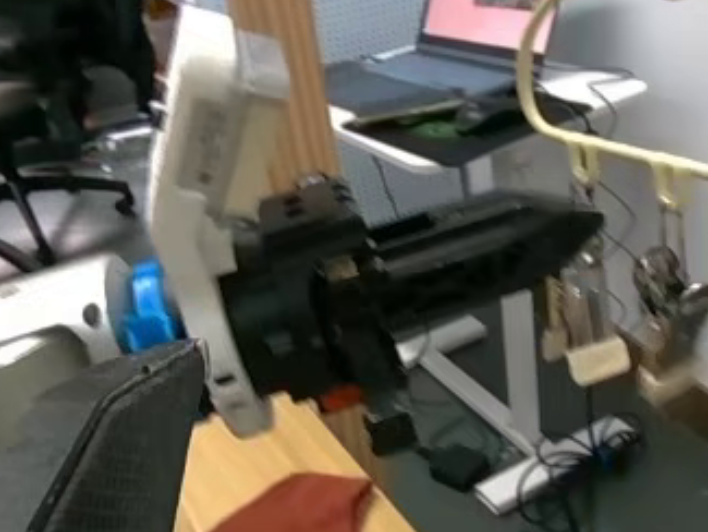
The range from the camera to the point at (299, 18) is 477 millimeters.
Measured in 3D, the distance from the point at (255, 332) to the point at (510, 195) is 85 millimeters.
The point at (49, 417) sits 82 millimeters from the camera.
Measured from the camera, the point at (255, 332) is 237 millimeters away.
Relative to the camera, the point at (510, 195) sits at a depth of 253 millimeters.
Measured point to point, the point at (299, 18) and the point at (245, 129) are 285 millimeters apart.
The camera sees the point at (245, 129) at a depth of 212 millimeters.
The camera is separated from the point at (210, 214) by 226 millimeters.
